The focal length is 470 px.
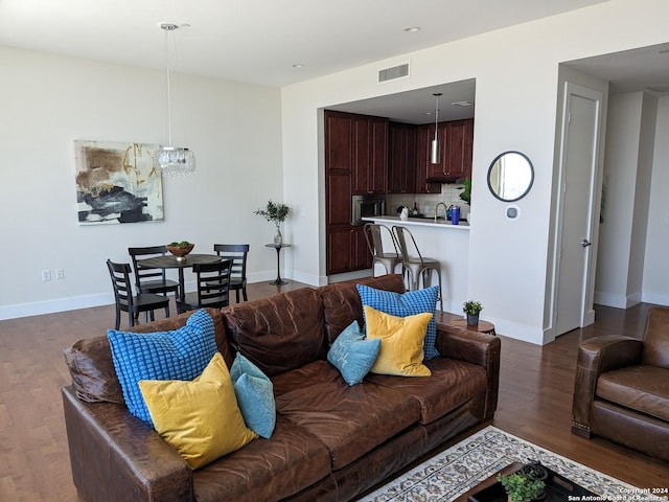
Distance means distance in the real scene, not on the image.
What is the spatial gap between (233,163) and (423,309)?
15.2 ft

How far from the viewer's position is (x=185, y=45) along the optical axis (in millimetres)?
4969

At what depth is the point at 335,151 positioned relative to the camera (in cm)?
699

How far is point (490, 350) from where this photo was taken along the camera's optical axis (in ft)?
9.32

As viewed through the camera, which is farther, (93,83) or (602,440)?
(93,83)

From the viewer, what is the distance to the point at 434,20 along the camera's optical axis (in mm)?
4207

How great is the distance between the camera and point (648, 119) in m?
5.63

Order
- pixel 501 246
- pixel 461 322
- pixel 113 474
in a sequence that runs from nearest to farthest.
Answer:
pixel 113 474 → pixel 461 322 → pixel 501 246

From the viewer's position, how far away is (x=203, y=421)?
71.1 inches

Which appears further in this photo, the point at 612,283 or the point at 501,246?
the point at 612,283

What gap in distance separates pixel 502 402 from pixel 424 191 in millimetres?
5772

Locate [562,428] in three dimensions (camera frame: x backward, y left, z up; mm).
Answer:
(-2928, -1420, -1102)

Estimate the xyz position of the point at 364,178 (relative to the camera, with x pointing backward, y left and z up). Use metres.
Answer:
(-7.49, -0.47, 1.16)

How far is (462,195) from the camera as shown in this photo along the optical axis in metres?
5.57

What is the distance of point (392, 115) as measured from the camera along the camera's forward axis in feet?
24.2

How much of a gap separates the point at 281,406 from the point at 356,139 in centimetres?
554

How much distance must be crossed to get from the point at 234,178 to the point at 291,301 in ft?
14.5

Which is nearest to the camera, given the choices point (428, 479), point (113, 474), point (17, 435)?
point (113, 474)

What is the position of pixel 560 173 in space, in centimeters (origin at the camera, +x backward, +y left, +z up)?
(-434, -208, 72)

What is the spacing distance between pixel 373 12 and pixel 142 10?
77.1 inches

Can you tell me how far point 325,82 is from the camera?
644cm

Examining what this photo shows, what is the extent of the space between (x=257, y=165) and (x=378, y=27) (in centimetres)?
321
